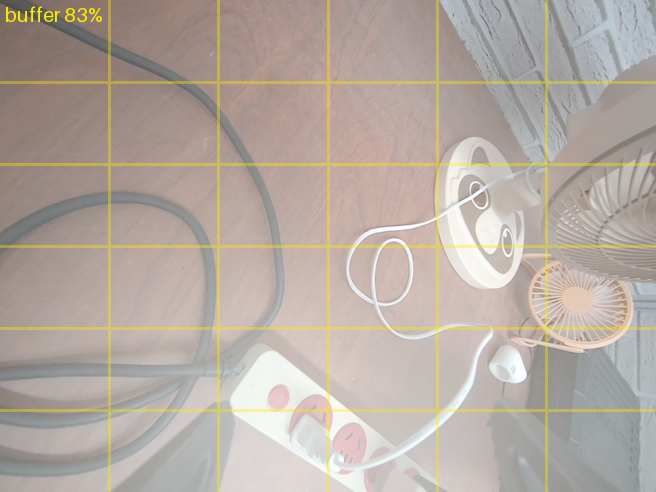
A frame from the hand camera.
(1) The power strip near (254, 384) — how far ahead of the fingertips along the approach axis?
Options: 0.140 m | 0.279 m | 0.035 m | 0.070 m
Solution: 0.070 m
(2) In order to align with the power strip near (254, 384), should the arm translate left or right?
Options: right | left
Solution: left
